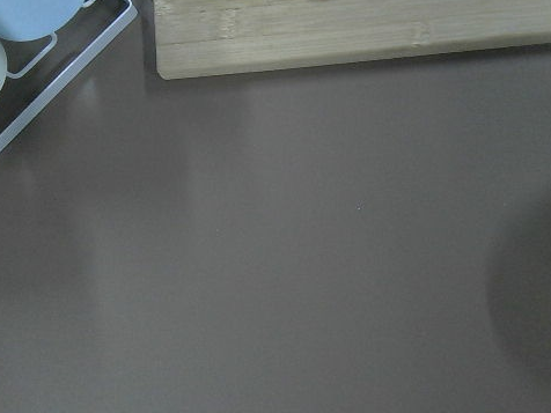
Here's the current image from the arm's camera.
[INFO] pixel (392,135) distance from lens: 38.0 cm.
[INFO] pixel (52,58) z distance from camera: 39.4 cm.
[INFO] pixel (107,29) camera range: 38.9 cm.
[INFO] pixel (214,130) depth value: 38.6 cm.
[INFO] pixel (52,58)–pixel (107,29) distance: 4.7 cm.
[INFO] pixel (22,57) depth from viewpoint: 39.3 cm.
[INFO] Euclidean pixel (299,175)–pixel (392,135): 7.2 cm.
